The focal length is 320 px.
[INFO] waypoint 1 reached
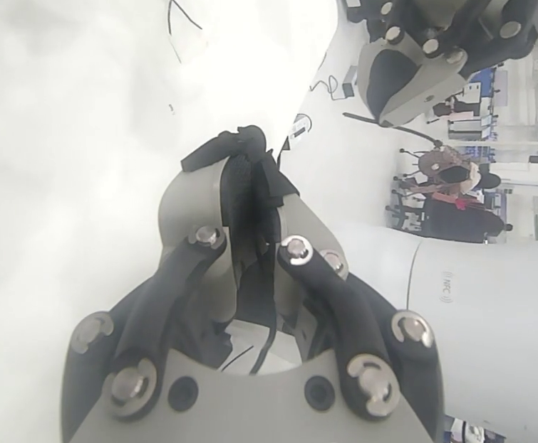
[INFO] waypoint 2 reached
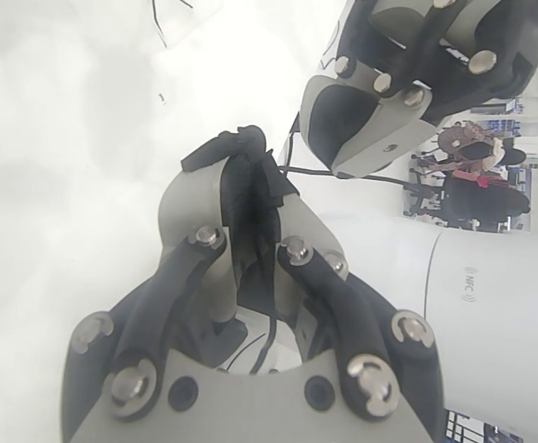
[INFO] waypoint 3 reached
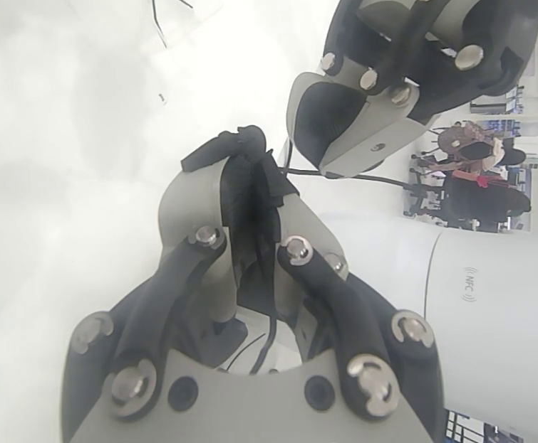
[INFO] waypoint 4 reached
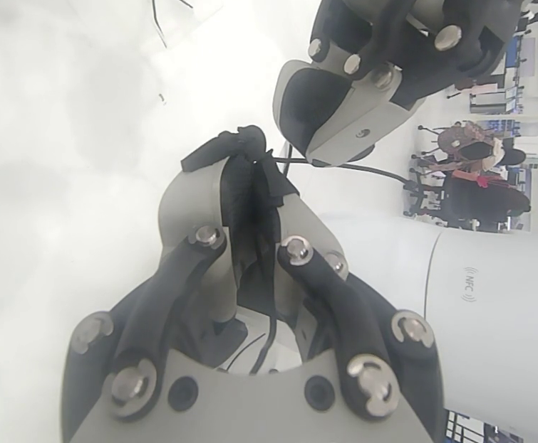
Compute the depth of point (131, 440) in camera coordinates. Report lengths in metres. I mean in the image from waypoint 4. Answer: As far as I can tell, point (131, 440) is 0.06 m from the camera.
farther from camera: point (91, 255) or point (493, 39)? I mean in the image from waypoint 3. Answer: Checking point (91, 255) against point (493, 39), the farther from the camera turns out to be point (91, 255).
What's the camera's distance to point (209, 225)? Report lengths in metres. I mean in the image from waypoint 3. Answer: The picture puts point (209, 225) at a depth of 0.09 m.
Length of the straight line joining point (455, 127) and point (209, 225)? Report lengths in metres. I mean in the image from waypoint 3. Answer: A string stretched from point (455, 127) to point (209, 225) would measure 4.90 m.
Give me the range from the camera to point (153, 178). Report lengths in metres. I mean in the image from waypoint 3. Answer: Point (153, 178) is at a depth of 0.32 m.
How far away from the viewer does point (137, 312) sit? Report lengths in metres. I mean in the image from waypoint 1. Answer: The camera is separated from point (137, 312) by 0.08 m.
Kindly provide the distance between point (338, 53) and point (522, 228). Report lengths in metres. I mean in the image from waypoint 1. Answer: The distance of point (338, 53) from point (522, 228) is about 4.08 m.
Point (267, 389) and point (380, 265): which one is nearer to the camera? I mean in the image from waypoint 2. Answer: From the camera's viewpoint, the closer of point (267, 389) and point (380, 265) is point (267, 389).
